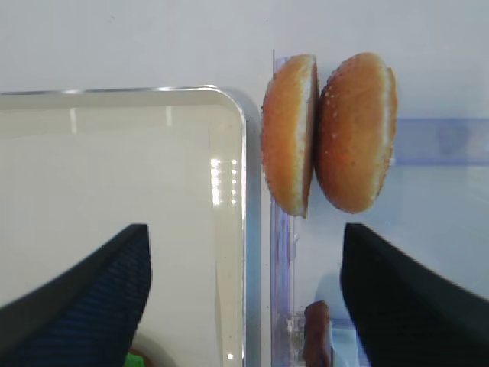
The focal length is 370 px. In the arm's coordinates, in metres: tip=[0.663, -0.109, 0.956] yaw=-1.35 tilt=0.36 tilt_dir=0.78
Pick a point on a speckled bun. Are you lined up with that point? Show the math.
Speckled bun: pixel (355, 131)
Going straight down, the gripper lands at: (274, 206)
Error right in the picture: about 0.040 m
Error up in the picture: about 0.040 m
Picture right, in the arm's axes = (cos(yaw), sin(yaw)) = (cos(-1.35), sin(-1.35)) = (0.219, -0.976)
Picture up, in the arm's axes = (-sin(yaw), cos(yaw)) = (0.976, 0.219)
Move = error right * picture right + error up * picture up = 0.040 * (0.219, -0.976) + 0.040 * (0.976, 0.219) = (0.048, -0.030) m
Target = tip + move = (0.663, -0.109) + (0.048, -0.030) = (0.711, -0.139) m
Distance to move = sqrt(0.048^2 + (-0.030)^2) = 0.057 m
Lined up (within 0.02 m)? 0.057 >= 0.02, so no
